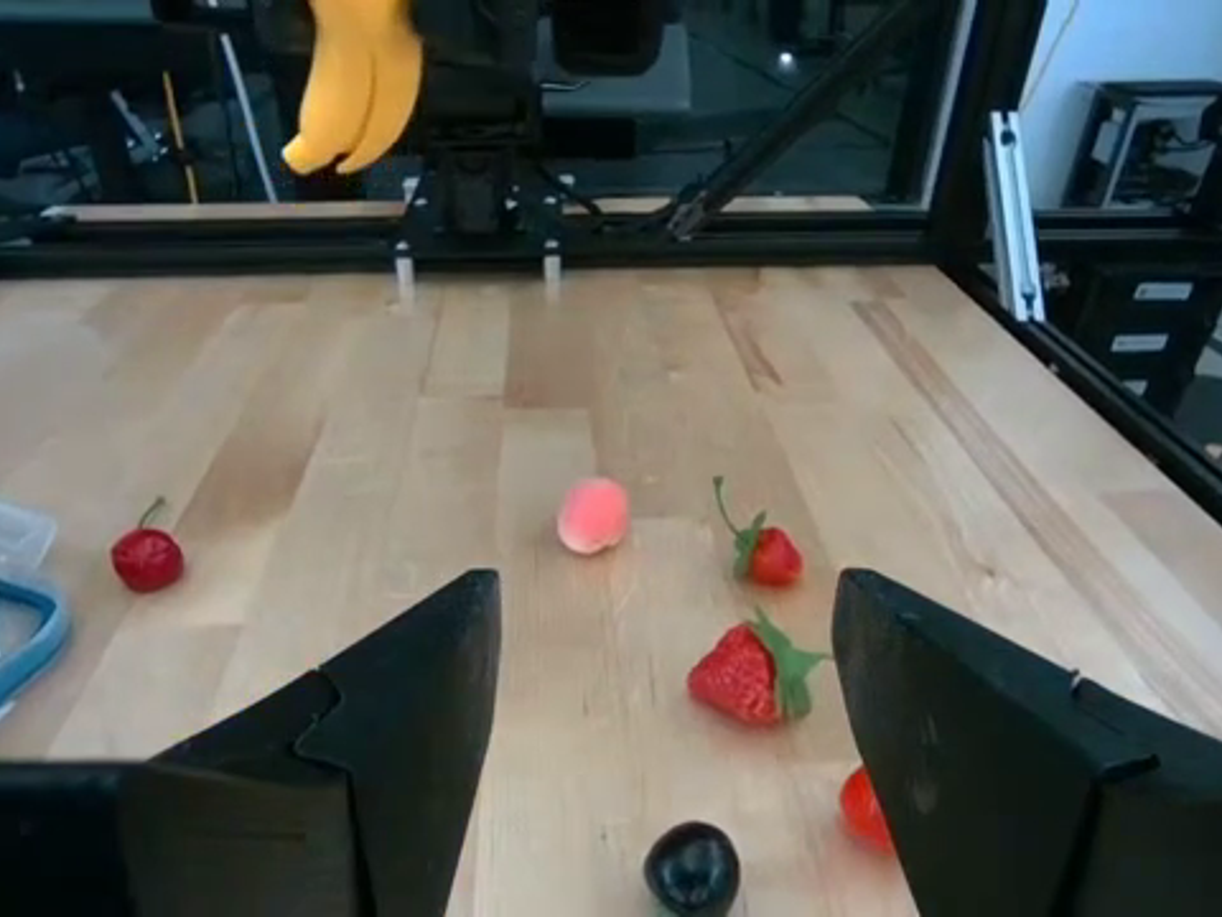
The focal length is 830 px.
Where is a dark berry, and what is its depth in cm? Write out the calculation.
Location: (691, 869)
Edge pixels: (645, 868), (739, 868)
Apparent size = 739 - 645 = 94 px
Actual size ≈ 2.5 cm
Distance from the camera = focal length * actual size / apparent size = 830 * 2.5 / 94 = 22.1 cm
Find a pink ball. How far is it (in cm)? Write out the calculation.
Location: (591, 518)
Edge pixels: (594, 477), (594, 554)
Apparent size = 554 - 477 = 77 px
Actual size ≈ 3.2 cm
Distance from the camera = focal length * actual size / apparent size = 830 * 3.2 / 77 = 34.5 cm
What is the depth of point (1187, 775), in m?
0.06
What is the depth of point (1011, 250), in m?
0.56
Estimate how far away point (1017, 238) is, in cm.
55.9
